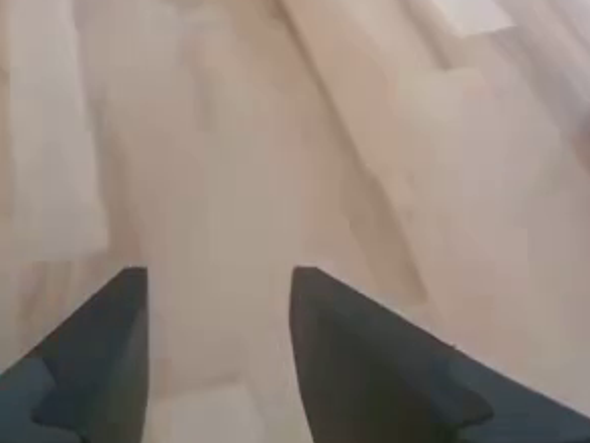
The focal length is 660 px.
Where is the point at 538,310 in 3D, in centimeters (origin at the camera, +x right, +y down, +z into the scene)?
(10.7, 3.9, 32.4)

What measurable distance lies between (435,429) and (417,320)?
0.252m

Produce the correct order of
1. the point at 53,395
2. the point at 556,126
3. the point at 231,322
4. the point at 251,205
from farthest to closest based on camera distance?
the point at 556,126, the point at 251,205, the point at 231,322, the point at 53,395

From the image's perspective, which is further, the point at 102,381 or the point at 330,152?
the point at 330,152

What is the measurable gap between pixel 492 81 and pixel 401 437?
36.3 centimetres

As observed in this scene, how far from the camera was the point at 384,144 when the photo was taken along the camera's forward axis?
372 millimetres

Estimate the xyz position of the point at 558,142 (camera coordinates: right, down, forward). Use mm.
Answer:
(139, -44, 384)

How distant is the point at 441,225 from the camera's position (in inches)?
13.61

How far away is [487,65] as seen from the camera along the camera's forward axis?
414mm

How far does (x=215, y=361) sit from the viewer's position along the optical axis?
0.959 feet

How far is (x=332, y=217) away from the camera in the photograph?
341 mm

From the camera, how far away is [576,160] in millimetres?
378

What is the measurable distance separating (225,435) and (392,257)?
0.118m

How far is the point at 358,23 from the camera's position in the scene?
427 mm

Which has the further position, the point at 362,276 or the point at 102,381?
the point at 362,276

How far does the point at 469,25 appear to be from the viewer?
435 millimetres

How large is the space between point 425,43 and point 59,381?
393 millimetres

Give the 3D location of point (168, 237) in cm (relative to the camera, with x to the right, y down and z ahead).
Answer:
(-6.4, 0.8, 32.5)

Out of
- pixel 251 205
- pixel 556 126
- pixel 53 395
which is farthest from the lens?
pixel 556 126

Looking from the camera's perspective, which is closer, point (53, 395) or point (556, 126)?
point (53, 395)

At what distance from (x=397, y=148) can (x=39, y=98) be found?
20.8 centimetres

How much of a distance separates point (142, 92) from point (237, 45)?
0.070 metres

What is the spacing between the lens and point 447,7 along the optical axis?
0.444 m
